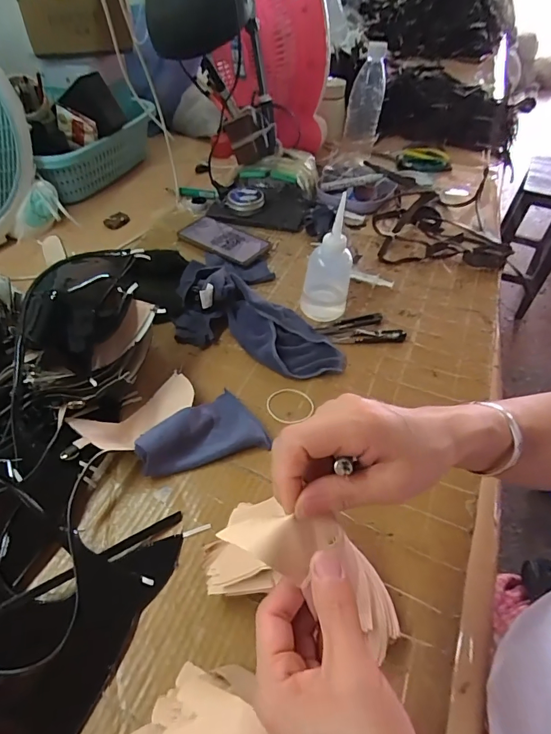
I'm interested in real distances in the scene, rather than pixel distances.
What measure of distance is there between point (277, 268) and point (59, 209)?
16.72 inches

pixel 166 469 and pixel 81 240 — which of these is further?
pixel 81 240

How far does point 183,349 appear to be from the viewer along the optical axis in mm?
581

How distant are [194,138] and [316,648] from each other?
1.207 m

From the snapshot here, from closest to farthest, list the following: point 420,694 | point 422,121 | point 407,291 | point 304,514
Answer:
point 304,514 → point 420,694 → point 407,291 → point 422,121

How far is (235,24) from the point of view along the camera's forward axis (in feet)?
2.009

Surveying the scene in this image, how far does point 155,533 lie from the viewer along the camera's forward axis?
0.398 m

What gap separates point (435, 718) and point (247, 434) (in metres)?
0.289

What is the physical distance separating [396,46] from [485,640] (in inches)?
76.22

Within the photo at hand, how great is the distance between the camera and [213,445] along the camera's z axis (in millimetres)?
470

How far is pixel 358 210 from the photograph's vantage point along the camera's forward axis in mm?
843

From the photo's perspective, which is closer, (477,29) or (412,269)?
(412,269)

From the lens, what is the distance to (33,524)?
0.375m

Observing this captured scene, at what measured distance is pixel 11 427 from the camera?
400 millimetres

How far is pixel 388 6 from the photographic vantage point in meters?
1.791

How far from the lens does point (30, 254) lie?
2.533 ft

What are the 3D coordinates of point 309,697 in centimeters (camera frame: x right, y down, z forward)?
(1.5, 15.4, 19.2)

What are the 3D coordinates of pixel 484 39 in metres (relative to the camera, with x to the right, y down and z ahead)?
(0.719, -1.153, 1.672)

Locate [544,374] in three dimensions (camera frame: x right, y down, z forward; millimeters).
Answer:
(1022, 37, 1781)

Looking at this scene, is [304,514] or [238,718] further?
[238,718]

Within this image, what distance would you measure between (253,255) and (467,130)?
28.31 inches

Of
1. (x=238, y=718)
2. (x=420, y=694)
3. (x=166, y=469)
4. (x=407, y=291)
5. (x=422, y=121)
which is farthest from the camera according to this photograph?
(x=422, y=121)

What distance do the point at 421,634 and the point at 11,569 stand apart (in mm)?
366
